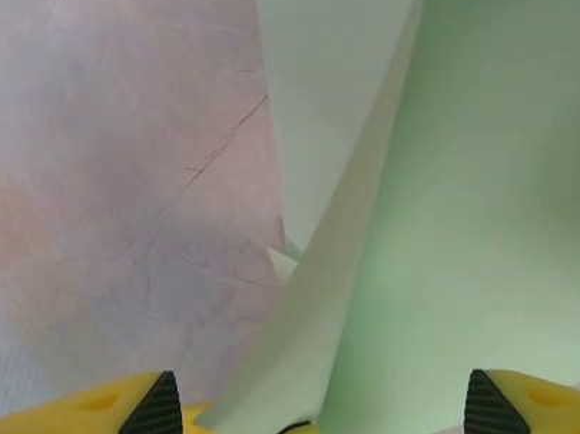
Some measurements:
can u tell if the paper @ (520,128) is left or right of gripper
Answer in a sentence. The side of the gripper that the paper @ (520,128) is on is the right.
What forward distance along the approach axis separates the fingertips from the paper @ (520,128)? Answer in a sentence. The gripper's remaining advance to be level with the paper @ (520,128) is 3.6 cm.
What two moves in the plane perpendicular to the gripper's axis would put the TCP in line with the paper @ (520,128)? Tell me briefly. Go 3.9 cm right and 3.4 cm up.
